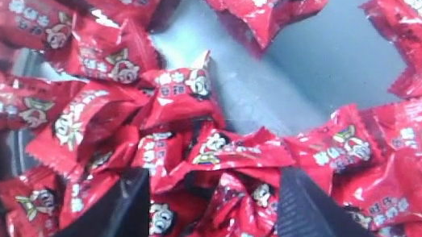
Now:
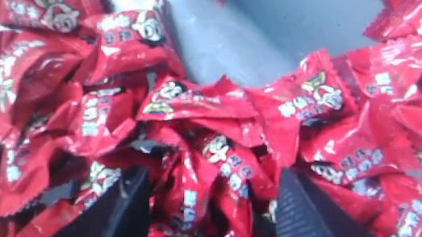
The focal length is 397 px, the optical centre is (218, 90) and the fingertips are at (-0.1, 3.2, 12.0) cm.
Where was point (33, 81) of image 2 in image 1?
[96, 124]
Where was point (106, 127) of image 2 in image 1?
[164, 168]
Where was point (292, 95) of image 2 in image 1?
[326, 145]
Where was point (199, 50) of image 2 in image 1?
[240, 103]
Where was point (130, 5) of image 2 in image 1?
[180, 61]
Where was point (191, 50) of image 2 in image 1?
[232, 102]
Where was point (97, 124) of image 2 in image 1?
[155, 165]
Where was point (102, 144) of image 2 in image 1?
[160, 183]
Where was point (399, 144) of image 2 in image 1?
out of view
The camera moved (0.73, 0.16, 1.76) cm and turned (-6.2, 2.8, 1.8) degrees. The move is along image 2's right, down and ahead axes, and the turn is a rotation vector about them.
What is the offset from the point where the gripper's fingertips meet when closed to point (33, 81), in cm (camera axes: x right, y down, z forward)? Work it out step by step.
Same point in image 1: (96, 124)
Lens distortion: small
With the camera's turn undone = (96, 124) rotated by (6.2, -2.8, -1.8) degrees = (75, 85)
Shift in x = 75 - 33 = 42 px
Pixels from centre = 75 - 218 = -143 px
Depth = (focal length × move right - pixels from centre × move ahead) / shift = (397 × 0.73 - (-143) × 1.76) / 42 = (289.81 - (-251.68)) / 42 = 541.49 / 42 = 12.9 cm
Right of the camera = (x - centre x) × depth / focal length = (33 - 218) × 12.9 / 397 = -6.0 cm
Down from the camera = (y - centre y) × depth / focal length = (81 - 90) × 12.9 / 397 = -0.3 cm
From the fingertips = (right, down, depth) - fingertips = (-6.0, -0.3, 12.9) - (-0.1, 3.2, 12.0) = (-5.9, -3.5, 0.9) cm
If I closed now, would that point be between the fingertips? no
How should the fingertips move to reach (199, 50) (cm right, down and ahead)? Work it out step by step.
Same point in image 1: (240, 103)
Lens distortion: small
With the camera's turn undone = (240, 103) rotated by (6.2, -2.8, -1.8) degrees = (220, 60)
Shift in x = 220 - 199 = 21 px
Pixels from centre = 220 - 218 = 2 px
Depth = (focal length × move right - pixels from centre × move ahead) / shift = (397 × 0.73 - 2 × 1.76) / 21 = (289.81 - 3.52) / 21 = 286.29 / 21 = 13.6 cm
Right of the camera = (x - centre x) × depth / focal length = (199 - 218) × 13.6 / 397 = -0.7 cm
Down from the camera = (y - centre y) × depth / focal length = (50 - 90) × 13.6 / 397 = -1.4 cm
From the fingertips = (right, down, depth) - fingertips = (-0.7, -1.4, 13.6) - (-0.1, 3.2, 12.0) = (-0.6, -4.6, 1.6) cm
If I closed now, would that point be between the fingertips? no
